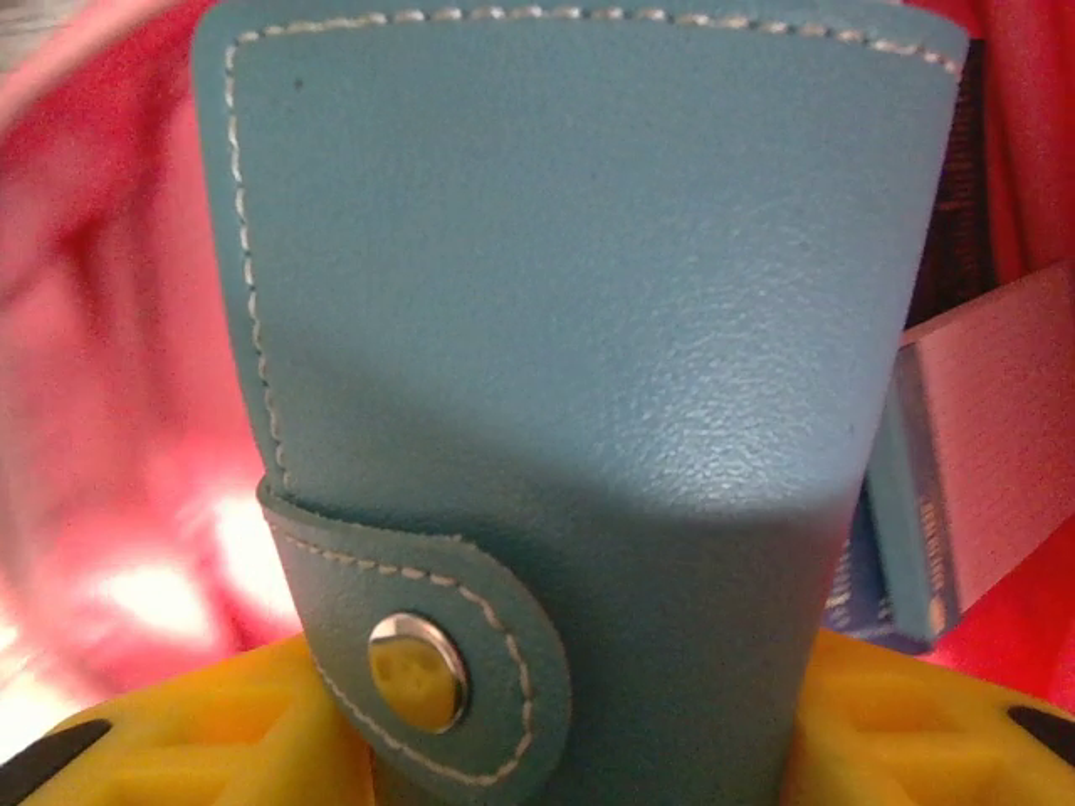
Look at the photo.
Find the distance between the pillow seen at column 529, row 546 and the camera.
I can't find the pillow in this picture.
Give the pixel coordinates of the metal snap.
column 417, row 672
